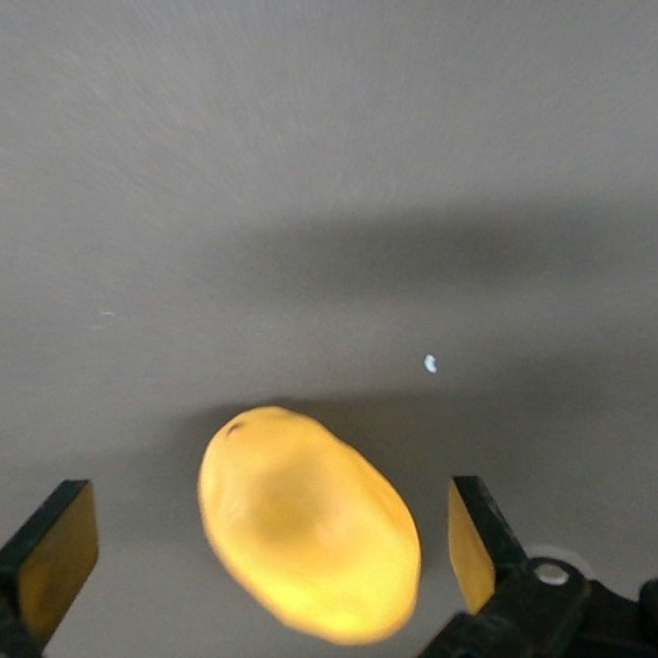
What's the physical length of the potato?
[1] 91 mm
[2] 22 mm
[3] 57 mm
[4] 35 mm
=> [1]
Quick check: width of the potato?
[1] 135 mm
[2] 60 mm
[3] 90 mm
=> [2]
Compute the depth of the potato in camera coordinates.
[1] 57 mm
[2] 129 mm
[3] 86 mm
[4] 195 mm
=> [4]
